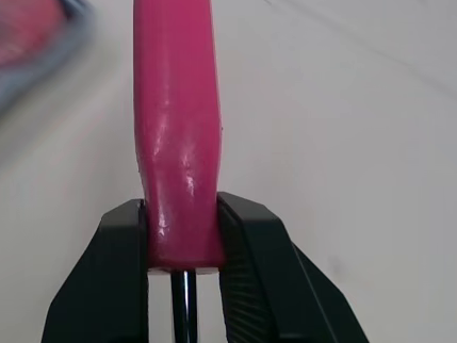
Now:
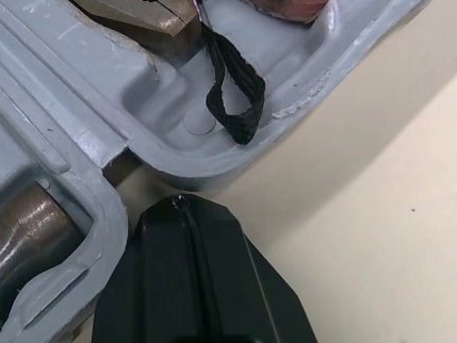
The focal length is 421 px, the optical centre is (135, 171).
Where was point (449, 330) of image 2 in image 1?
out of view
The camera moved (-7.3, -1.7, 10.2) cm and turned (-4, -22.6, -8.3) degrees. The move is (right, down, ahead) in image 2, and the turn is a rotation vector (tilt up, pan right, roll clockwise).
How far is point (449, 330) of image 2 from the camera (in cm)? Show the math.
Same point in image 1: out of view, so can't triangulate
Depth by eye ≈ 8.3 cm
